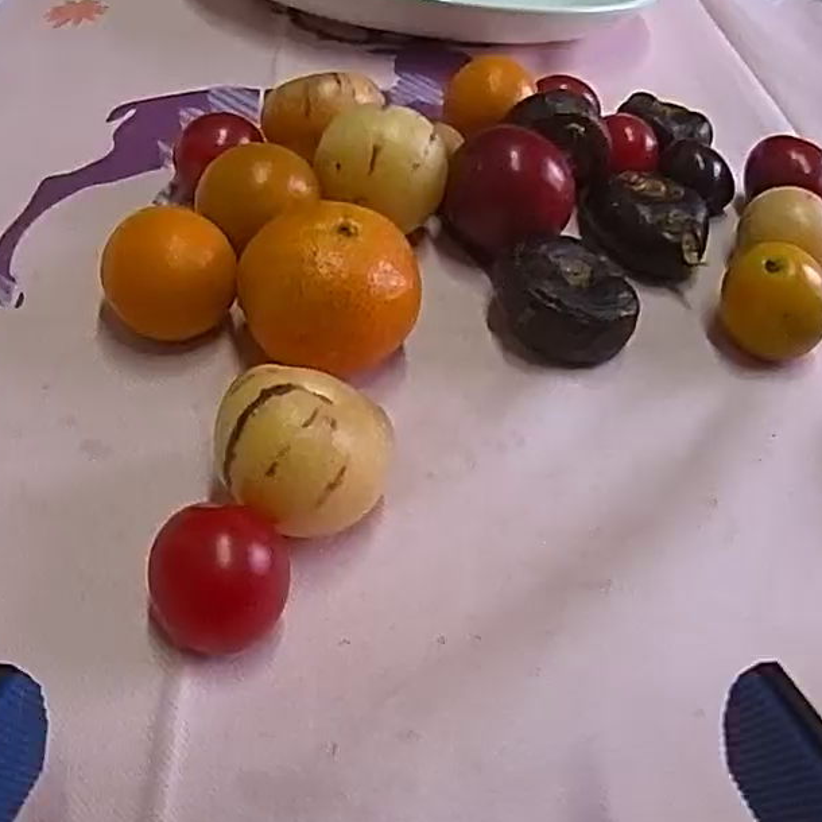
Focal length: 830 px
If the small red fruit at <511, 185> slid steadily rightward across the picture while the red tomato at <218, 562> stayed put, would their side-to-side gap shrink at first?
No
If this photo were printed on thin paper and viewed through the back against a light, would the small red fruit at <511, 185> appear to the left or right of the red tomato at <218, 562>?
Left
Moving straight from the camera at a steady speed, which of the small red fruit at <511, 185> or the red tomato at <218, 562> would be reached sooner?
The red tomato
